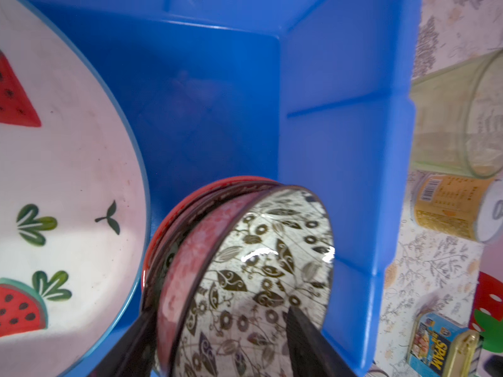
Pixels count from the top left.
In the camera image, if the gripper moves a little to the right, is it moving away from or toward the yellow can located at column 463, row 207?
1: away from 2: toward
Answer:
2
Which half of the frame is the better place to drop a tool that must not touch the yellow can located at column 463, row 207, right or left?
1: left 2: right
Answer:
1
